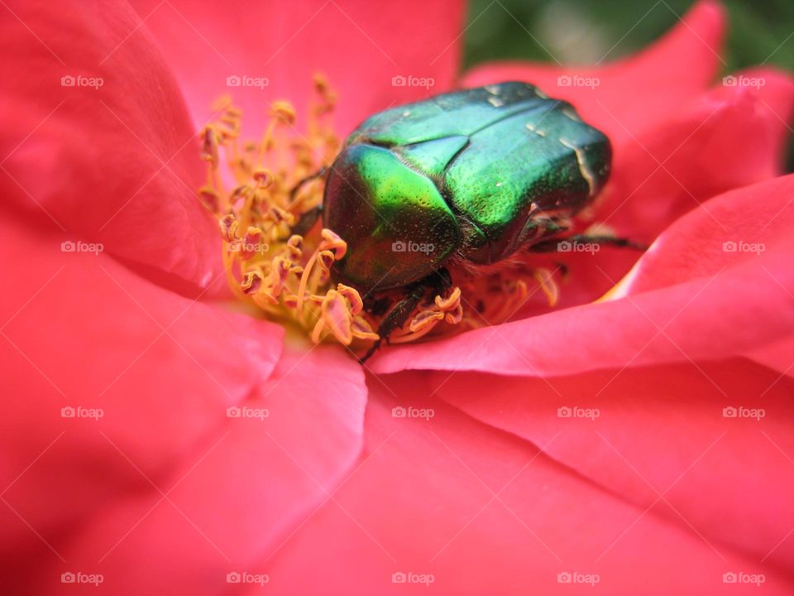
Operator: Checking: how far is the metallic green shell from my camera right now?
[A] 3.0 centimeters [B] 0.7 centimeters [C] 6.1 centimeters [D] 1.5 centimeters
Robot: C
Operator: Checking: how far is the spot at pixel (x=492, y=132) from my camera right now?
[A] 3.1 centimeters [B] 12.6 centimeters [C] 6.2 centimeters
Robot: C
Operator: Checking: how far is the spot at pixel (x=365, y=92) from my camera right now?
[A] 7.9 centimeters [B] 19.7 centimeters [C] 31.0 centimeters [D] 12.5 centimeters
Robot: A
